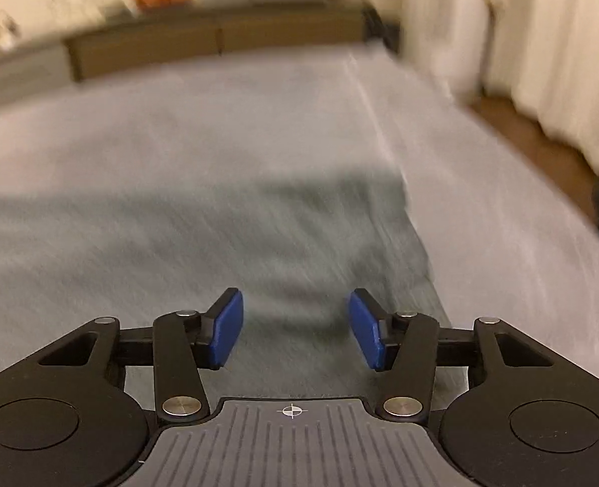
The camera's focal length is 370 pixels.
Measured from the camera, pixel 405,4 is 142.4cm away.
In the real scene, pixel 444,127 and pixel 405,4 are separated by 151.1cm, point to point.
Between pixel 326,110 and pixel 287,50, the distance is 106.8cm.
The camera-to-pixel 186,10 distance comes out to 112.0cm.
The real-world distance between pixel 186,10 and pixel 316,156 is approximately 120.6cm.
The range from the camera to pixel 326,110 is 35.3cm.
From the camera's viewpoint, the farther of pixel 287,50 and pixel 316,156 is pixel 287,50.
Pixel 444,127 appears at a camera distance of 32.7cm.
